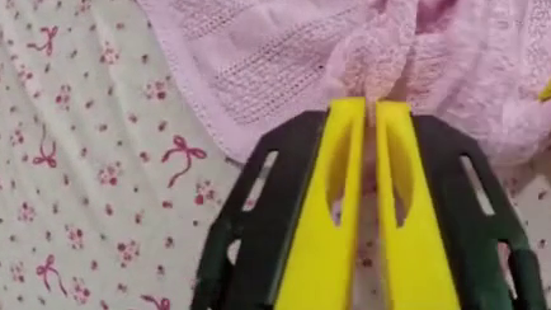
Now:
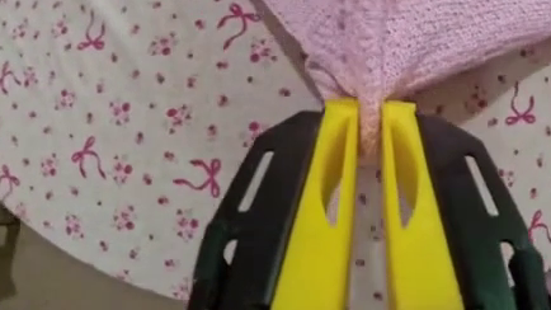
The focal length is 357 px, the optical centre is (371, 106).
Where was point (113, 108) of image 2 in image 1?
[68, 232]
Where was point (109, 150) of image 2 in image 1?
[68, 271]
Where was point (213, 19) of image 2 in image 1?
[158, 152]
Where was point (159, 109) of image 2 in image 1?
[109, 241]
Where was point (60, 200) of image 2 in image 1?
[30, 304]
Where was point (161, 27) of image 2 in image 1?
[108, 154]
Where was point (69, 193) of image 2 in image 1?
[37, 301]
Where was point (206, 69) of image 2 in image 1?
[152, 207]
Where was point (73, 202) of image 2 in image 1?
[41, 309]
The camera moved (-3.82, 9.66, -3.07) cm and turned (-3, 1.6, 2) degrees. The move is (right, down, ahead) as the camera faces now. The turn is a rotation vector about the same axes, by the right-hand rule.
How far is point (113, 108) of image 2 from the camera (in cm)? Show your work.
Same point in image 1: (68, 232)
Lens distortion: too large to triangulate
Depth by eye ≈ 24.5 cm
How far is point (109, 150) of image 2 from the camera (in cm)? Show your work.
Same point in image 1: (68, 271)
Lens distortion: too large to triangulate
Depth by eye ≈ 24.1 cm
